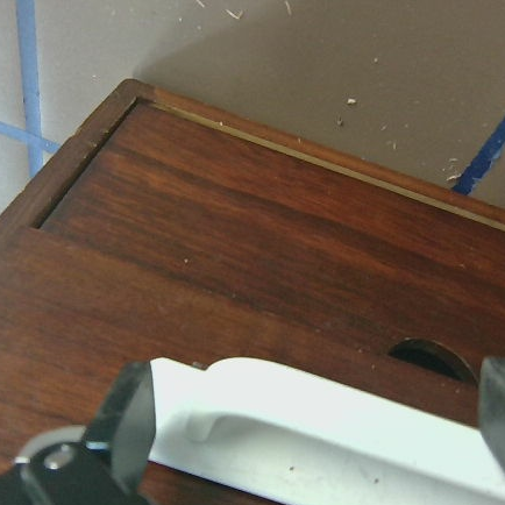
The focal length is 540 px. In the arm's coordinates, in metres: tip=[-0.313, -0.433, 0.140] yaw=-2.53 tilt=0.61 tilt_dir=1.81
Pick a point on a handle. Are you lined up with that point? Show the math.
Handle: pixel (361, 420)
Spot straight below the gripper: (378, 106)
Error right in the picture ≈ 0.016 m, ignoring height (the point only appears left of the landing spot because of the viewpoint)
Error up in the picture ≈ -0.023 m
Picture right, in the arm's axes = (cos(yaw), sin(yaw)) = (cos(-2.53), sin(-2.53)) = (-0.819, -0.574)
Picture up, in the arm's axes = (-sin(yaw), cos(yaw)) = (0.574, -0.819)
Move = error right * picture right + error up * picture up = 0.016 * (-0.819, -0.574) + (-0.023) * (0.574, -0.819) = (-0.026, 0.010) m
Goal = tip + move = (-0.313, -0.433) + (-0.026, 0.010) = (-0.339, -0.423) m
Length of the move = sqrt((-0.026)^2 + 0.010^2) = 0.028 m
Lined up (within 0.02 m)? 0.028 >= 0.02, so no
